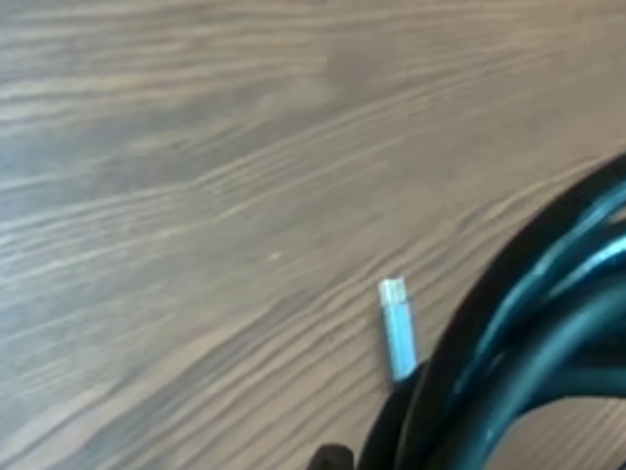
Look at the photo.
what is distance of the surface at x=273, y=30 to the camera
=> Approximately 44.7 cm.
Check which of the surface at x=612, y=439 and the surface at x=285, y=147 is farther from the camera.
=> The surface at x=612, y=439 is the farther one.
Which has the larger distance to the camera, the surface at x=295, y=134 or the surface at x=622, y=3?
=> The surface at x=622, y=3 is farther.
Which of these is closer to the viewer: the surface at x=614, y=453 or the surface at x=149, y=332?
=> The surface at x=149, y=332 is nearer the lens.
